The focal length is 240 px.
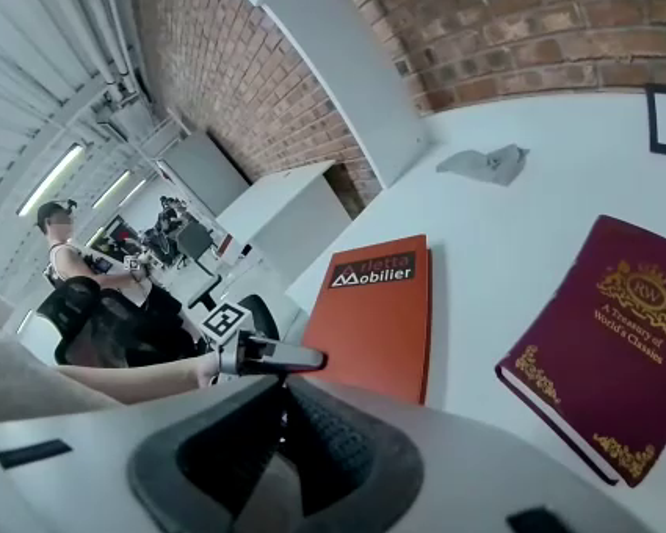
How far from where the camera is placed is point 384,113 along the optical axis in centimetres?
52.8

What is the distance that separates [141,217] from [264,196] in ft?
12.306

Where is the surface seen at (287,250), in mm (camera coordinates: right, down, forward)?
(-214, -79, 1104)

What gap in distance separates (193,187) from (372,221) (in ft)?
7.208

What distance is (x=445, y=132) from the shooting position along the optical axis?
0.574 metres

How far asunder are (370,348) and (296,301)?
23.2cm

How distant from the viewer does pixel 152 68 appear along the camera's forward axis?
4.932 ft

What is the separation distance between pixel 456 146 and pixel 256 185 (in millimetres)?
1588

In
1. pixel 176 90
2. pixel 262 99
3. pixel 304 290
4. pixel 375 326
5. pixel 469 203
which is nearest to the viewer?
pixel 375 326

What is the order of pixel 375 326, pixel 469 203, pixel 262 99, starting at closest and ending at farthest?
pixel 375 326 → pixel 469 203 → pixel 262 99

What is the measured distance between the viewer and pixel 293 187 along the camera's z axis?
3.815 ft

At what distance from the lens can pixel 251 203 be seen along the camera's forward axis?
4.800 feet

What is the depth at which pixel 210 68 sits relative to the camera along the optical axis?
1.086 meters

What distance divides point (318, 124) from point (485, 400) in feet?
3.757

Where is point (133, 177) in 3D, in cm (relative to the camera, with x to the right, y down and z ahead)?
(-352.7, -162.5, 318.1)

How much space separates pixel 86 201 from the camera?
8.981 ft

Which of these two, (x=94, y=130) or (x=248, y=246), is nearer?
(x=248, y=246)

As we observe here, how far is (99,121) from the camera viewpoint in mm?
1915

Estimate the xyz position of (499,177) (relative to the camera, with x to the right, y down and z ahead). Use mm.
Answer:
(309, -157, 388)

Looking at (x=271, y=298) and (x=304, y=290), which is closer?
(x=304, y=290)

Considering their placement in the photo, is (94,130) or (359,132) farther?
(94,130)

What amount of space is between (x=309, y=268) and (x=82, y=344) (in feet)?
2.955

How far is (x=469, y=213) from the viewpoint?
0.388m
